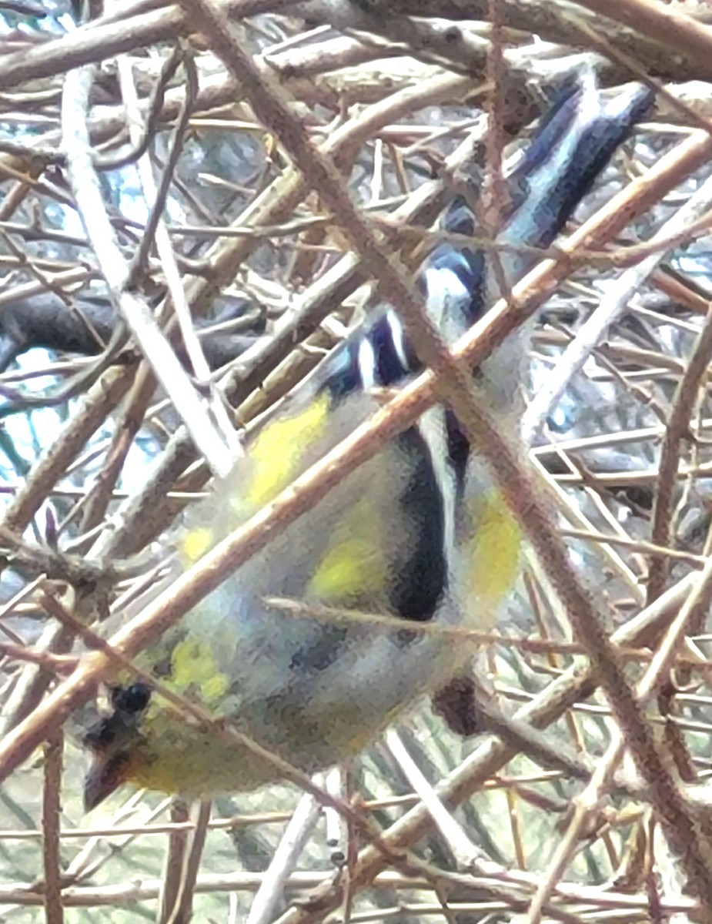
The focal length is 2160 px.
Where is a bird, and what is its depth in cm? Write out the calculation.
Location: (360, 530)
Edge pixels: (194, 795), (632, 86)
Span in pixels = sqrt((632 - 194)**2 + (795 - 86)**2) = 833 px
Actual span ~ 11.8 cm
Depth = focal length * actual span / span in pixels = 2160 * 11.8 / 833 = 30.6 cm
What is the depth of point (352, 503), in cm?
29.9
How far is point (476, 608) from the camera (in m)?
0.31
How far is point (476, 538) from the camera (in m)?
0.30
